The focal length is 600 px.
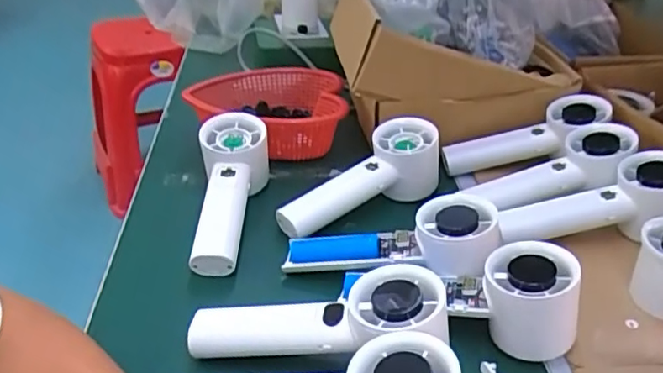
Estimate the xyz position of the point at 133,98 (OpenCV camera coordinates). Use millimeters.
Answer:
(-495, -219, 1513)

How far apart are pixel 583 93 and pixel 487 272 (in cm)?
28.2

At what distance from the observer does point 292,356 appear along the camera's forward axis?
0.360m

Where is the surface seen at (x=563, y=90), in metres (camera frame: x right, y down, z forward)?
(0.225, -0.093, 0.574)

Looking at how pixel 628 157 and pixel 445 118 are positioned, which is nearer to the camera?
pixel 628 157

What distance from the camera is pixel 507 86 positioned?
1.833ft

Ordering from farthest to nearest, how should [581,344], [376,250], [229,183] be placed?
[229,183]
[376,250]
[581,344]

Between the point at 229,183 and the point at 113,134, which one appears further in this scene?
the point at 113,134

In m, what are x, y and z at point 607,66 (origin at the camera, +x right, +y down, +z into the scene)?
(0.288, -0.125, 0.617)

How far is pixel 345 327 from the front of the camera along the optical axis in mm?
351

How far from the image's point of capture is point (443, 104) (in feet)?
1.845

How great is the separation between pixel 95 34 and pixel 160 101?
8.79 inches

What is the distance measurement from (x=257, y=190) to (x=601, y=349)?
30.6 centimetres

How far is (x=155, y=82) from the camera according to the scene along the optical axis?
1.534 meters

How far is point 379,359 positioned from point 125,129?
138.9cm

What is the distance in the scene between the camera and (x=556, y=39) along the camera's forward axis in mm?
723

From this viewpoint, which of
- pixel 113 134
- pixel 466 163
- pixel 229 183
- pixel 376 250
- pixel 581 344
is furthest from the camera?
pixel 113 134

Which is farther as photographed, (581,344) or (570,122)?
(570,122)

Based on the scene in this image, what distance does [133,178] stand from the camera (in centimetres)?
157.8

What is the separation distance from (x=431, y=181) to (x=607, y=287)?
0.552 feet

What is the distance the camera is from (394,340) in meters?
0.317

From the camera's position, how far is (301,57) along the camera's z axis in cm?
73.4

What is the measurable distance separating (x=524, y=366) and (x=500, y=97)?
27.9 cm
